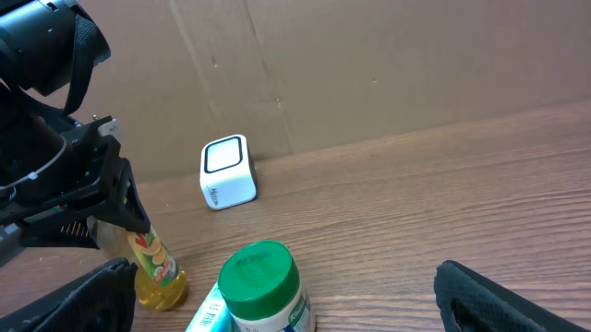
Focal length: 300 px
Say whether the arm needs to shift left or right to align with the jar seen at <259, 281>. left
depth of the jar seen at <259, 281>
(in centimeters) 23.7
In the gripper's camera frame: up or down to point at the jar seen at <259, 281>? down
